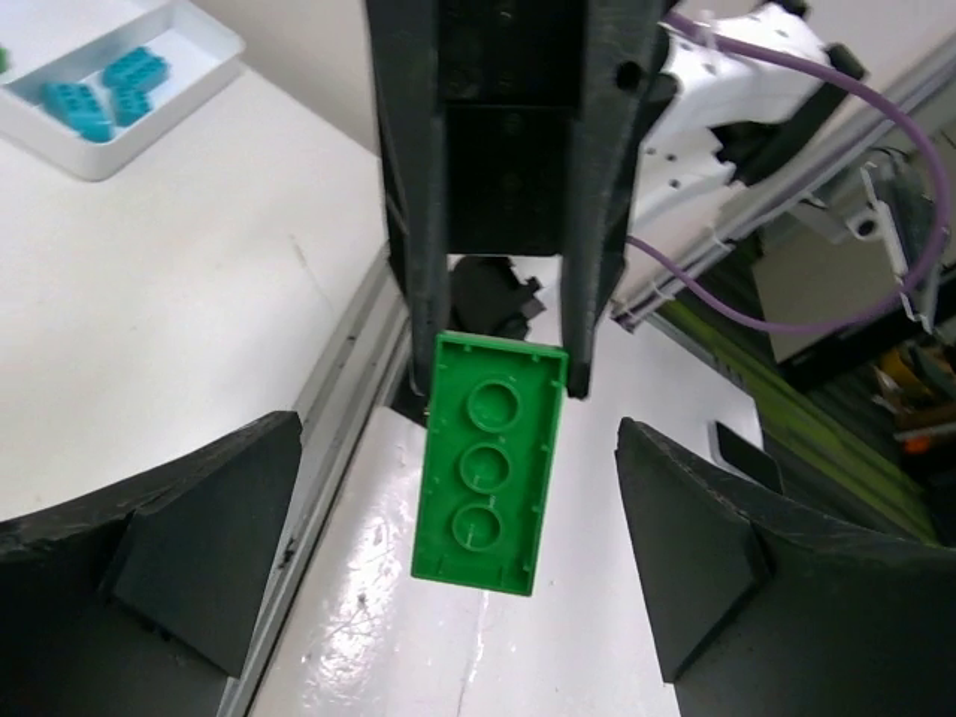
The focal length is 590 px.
Give me the fingertip distance to the green brick at (499, 389). Use mm. No need to be exact.
Answer: That's about 18 mm.
